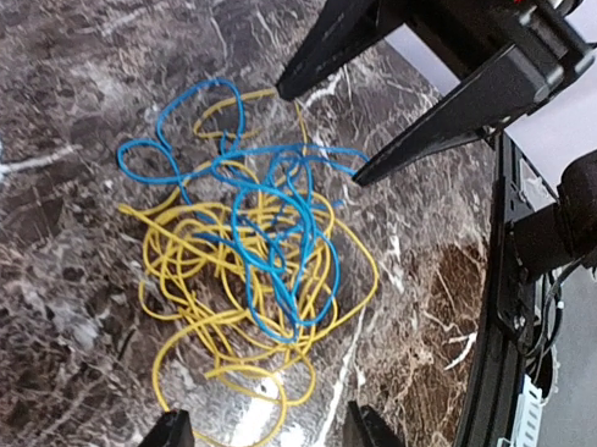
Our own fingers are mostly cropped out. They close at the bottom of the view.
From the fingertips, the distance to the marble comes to 4.8 inches.
